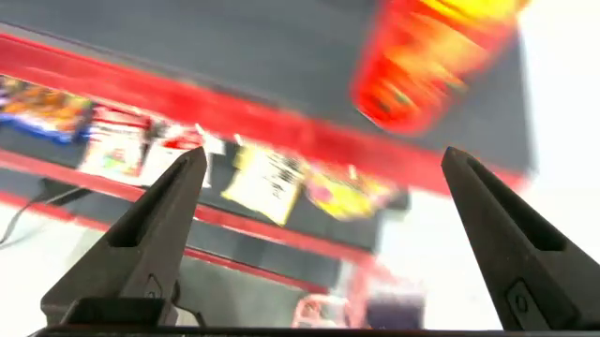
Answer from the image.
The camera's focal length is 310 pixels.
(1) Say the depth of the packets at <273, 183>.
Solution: Around 64.2 centimetres
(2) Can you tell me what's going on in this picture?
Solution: A two-fingered gripper is pointed at a tilted, blurry view of red-edged shelves holding colorful packets and a shiny red and yellow item.
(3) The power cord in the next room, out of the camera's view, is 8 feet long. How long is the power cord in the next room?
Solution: The power cord in the next room is 8 feet long.
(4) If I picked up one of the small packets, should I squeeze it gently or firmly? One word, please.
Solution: Gently
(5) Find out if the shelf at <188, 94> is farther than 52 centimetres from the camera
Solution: No
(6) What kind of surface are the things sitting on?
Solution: Dark shelves with red edges
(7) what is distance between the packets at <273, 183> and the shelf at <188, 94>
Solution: Around 39.9 centimetres
